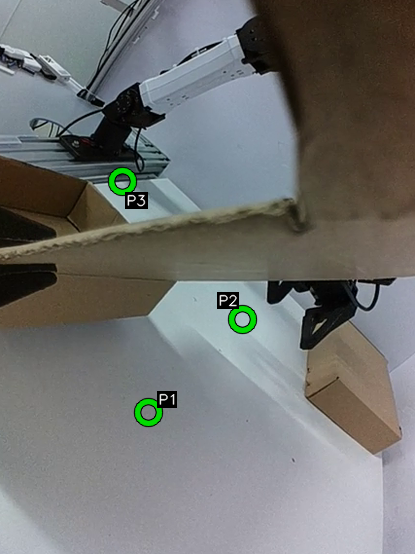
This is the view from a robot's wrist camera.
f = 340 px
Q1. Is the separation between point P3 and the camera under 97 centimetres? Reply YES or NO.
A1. YES

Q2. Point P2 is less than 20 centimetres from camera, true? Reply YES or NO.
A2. NO

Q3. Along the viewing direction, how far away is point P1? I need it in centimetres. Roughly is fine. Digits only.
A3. 30

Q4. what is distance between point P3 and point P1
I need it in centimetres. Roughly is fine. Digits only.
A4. 45

